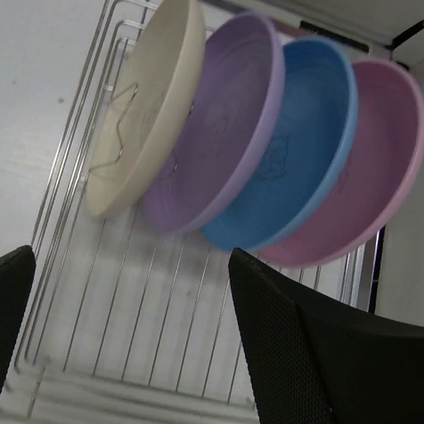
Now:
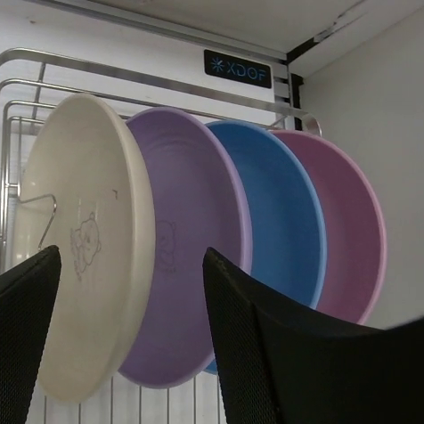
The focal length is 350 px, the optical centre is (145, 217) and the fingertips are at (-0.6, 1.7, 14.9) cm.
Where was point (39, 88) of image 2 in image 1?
[145, 10]
